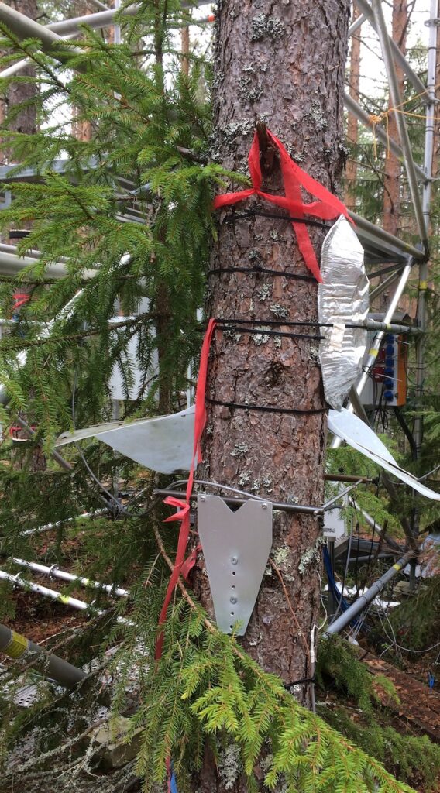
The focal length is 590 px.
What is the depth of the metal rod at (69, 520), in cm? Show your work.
Opposite edges: (19, 535), (108, 510)
True size ≈ 35.8 cm
Size in the image = √((108 - 19)² + (535 - 510)²) = 92 px
Distance = focal length × true size / size in the image = 590 × 35.8 / 92 = 229.6 cm
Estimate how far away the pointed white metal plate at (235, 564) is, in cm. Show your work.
Opposite edges: (243, 503), (243, 635)
True size ≈ 35.5 cm
Size in the image = 635 - 503 = 132 px
Distance = focal length × true size / size in the image = 590 × 35.5 / 132 = 158.7 cm
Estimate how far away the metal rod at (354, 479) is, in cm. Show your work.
Opposite edges: (323, 476), (378, 482)
True size ≈ 17.1 cm
Size in the image = √((378 - 323)² + (482 - 476)²) = 55 px
Distance = focal length × true size / size in the image = 590 × 17.1 / 55 = 183.4 cm
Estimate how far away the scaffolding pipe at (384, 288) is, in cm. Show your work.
Opposite edges: (370, 298), (399, 272)
True size ≈ 37.6 cm
Size in the image = √((399 - 370)² + (298 - 272)²) = 39 px
Distance = focal length × true size / size in the image = 590 × 37.6 / 39 = 568.8 cm
